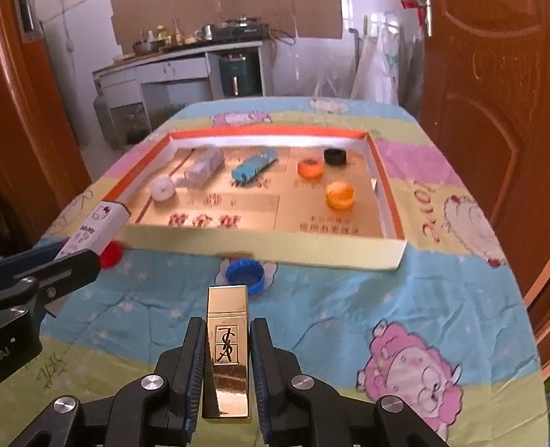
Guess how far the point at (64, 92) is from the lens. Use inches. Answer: 83 in
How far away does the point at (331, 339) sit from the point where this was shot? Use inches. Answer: 7 in
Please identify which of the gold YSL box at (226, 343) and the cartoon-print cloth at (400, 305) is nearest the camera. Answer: the gold YSL box
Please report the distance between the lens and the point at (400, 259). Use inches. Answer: 9 in
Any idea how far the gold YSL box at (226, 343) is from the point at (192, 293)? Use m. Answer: 0.12 m
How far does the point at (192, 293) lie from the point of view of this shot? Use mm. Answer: 213 mm
